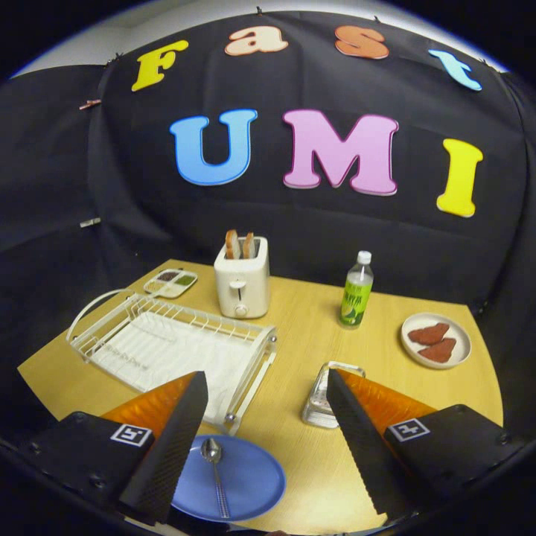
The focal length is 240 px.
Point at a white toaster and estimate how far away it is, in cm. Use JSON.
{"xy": [240, 274], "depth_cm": 53.4}
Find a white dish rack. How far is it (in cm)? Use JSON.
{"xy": [158, 339], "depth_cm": 51.4}
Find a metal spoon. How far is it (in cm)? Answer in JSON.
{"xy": [211, 449], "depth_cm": 27.3}
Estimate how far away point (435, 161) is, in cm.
50.2
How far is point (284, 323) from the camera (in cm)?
58.3
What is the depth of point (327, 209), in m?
0.693
